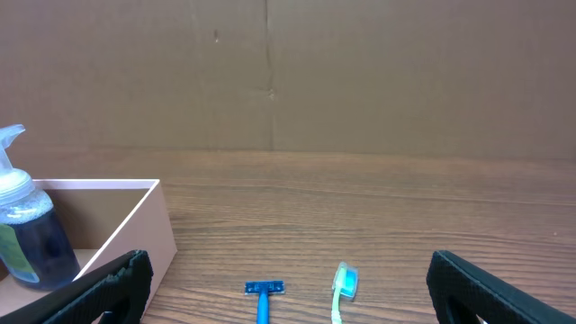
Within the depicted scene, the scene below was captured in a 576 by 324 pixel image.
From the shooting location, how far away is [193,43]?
56.2 centimetres

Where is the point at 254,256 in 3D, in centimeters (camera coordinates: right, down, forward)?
(-3.8, 11.7, 35.7)

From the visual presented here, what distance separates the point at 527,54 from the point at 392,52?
0.749ft

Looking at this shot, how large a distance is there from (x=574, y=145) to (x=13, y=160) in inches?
45.40

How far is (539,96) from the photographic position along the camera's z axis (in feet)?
1.742

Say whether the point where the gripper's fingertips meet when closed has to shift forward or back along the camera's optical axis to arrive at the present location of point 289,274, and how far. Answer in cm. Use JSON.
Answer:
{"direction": "forward", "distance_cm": 23.7}

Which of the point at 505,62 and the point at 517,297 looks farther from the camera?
the point at 505,62

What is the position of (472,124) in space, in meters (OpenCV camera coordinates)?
(0.366, -0.071, 0.568)

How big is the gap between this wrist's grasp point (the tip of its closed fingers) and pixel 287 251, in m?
0.281

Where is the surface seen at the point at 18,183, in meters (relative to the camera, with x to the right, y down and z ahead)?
(-0.257, 0.022, 0.279)

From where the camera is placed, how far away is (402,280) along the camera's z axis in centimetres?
31.9

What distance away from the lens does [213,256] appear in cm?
35.9

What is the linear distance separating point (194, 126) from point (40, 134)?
1.291 ft

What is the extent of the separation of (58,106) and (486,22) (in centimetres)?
87.9

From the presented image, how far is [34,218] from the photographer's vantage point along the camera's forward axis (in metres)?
0.280

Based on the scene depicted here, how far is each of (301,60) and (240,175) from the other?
0.804 feet

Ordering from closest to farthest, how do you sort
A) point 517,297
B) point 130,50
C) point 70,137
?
1. point 517,297
2. point 130,50
3. point 70,137

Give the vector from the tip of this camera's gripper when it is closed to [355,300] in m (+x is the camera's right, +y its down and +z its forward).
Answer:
(0.072, 0.108, 0.203)

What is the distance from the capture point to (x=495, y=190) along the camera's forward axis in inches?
18.88

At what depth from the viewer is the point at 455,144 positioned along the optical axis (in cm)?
58.9

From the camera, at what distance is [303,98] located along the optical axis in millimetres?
585

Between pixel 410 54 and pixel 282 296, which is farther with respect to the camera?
pixel 410 54

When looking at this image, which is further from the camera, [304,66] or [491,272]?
[304,66]

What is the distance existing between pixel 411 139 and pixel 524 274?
0.322m

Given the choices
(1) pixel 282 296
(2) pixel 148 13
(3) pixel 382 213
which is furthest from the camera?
(2) pixel 148 13

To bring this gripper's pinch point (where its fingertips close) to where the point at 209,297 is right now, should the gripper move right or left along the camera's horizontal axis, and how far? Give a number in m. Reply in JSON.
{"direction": "left", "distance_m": 0.080}

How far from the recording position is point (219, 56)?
0.567 m
